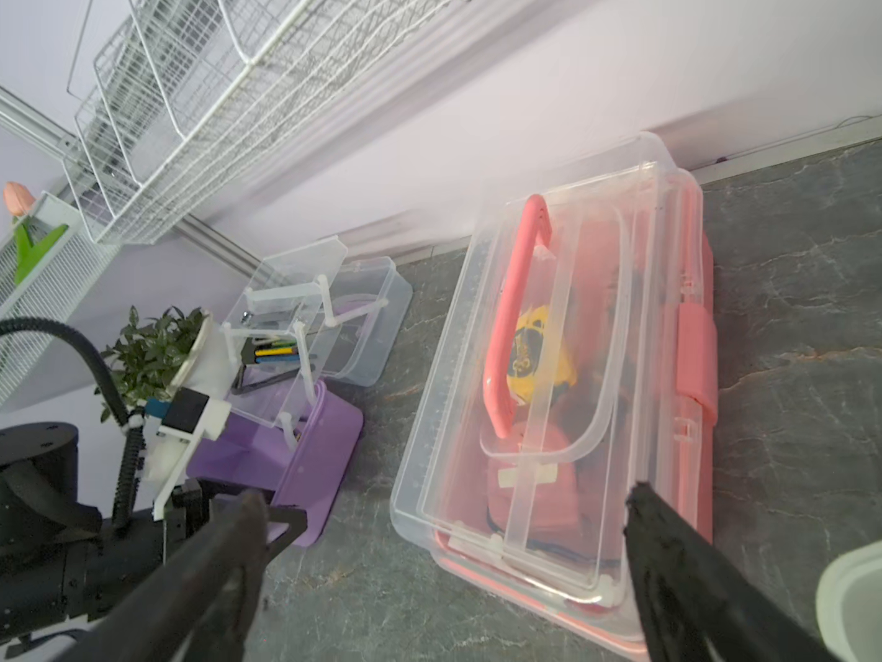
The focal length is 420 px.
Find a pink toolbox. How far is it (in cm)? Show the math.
Location: (628, 376)
Edges: (522, 605), (665, 149)
Size in pixels = sqrt((665 - 522)^2 + (605 - 149)^2) = 478 px
Physical size ≈ 25.7 cm
Depth = focal length * physical size / size in pixels = 420 * 25.7 / 478 = 22.6 cm
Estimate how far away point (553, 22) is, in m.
0.32
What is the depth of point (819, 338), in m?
0.26
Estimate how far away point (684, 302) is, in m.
0.23
